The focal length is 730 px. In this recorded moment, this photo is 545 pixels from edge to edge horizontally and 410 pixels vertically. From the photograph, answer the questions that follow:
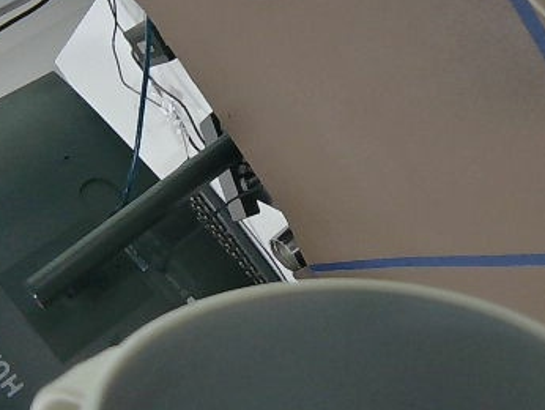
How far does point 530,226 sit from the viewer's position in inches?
19.11

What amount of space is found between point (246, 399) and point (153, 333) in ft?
0.079

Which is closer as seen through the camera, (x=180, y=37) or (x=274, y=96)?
(x=274, y=96)

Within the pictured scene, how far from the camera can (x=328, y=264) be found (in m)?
0.741

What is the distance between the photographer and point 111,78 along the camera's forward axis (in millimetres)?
1160

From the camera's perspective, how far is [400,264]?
2.099ft

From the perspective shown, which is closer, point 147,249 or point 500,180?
point 500,180

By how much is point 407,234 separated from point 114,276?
0.364 m

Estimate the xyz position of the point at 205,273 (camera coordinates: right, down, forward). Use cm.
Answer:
(-7.7, 7.9, 84.8)

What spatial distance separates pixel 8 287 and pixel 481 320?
721 mm

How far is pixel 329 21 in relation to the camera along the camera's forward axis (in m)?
0.508

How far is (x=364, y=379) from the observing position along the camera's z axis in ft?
0.498

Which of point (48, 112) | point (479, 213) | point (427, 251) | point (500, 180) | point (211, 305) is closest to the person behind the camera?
point (211, 305)

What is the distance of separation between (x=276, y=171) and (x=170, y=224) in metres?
0.209

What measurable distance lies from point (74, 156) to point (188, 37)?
278 mm

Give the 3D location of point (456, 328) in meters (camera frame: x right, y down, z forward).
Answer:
(0.037, 0.025, 0.150)

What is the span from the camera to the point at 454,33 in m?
0.429

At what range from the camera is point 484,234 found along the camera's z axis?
1.728 ft

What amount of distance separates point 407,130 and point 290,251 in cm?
44.0

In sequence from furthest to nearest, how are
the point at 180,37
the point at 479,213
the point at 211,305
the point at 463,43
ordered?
the point at 180,37
the point at 479,213
the point at 463,43
the point at 211,305

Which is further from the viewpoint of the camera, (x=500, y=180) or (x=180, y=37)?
(x=180, y=37)

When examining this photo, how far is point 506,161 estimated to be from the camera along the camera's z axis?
1.521ft

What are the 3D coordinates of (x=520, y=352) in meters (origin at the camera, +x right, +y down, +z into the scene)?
(0.049, 0.029, 0.146)
